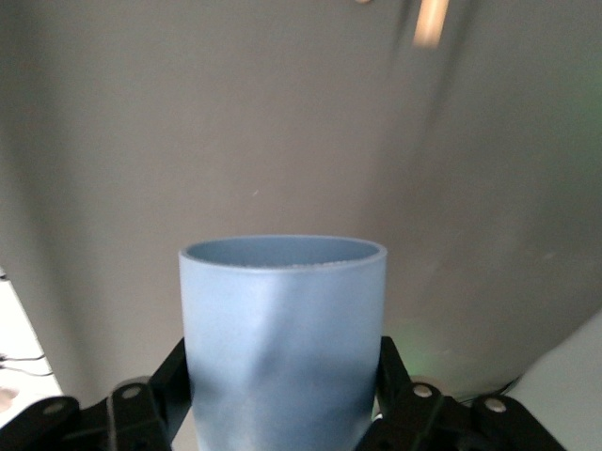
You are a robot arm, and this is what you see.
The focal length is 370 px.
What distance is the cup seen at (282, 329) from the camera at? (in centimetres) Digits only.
10.7
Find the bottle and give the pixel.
No bottle in this image.
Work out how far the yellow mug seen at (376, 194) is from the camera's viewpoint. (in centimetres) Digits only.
No yellow mug in this image.
